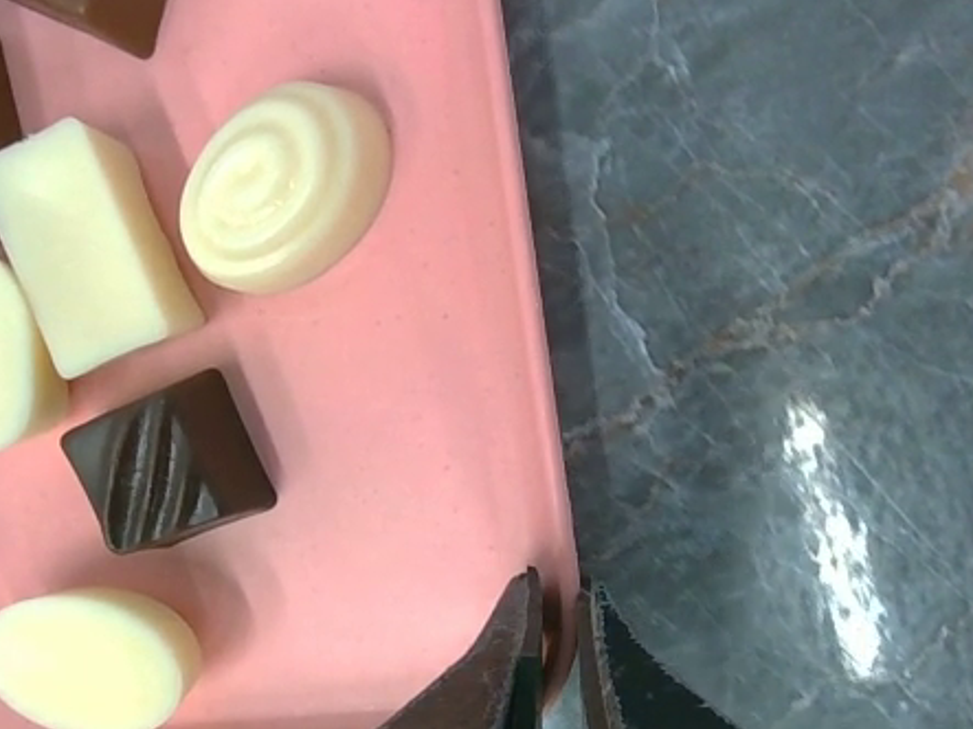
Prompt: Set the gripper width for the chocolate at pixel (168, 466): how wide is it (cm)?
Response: 2.7cm

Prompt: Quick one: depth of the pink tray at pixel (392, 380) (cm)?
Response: 14.6cm

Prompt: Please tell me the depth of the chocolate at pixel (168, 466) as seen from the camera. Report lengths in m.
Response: 0.139m

